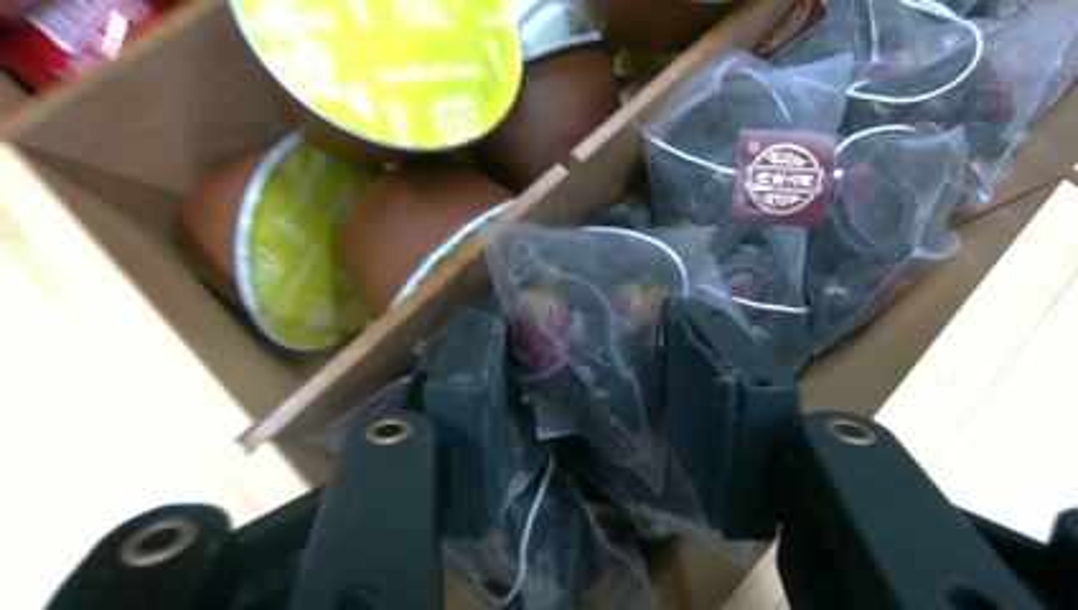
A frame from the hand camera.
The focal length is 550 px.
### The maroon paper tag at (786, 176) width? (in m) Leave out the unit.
0.021

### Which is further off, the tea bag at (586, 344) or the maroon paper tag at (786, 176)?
maroon paper tag

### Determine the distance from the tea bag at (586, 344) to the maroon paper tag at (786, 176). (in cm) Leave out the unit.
6.5

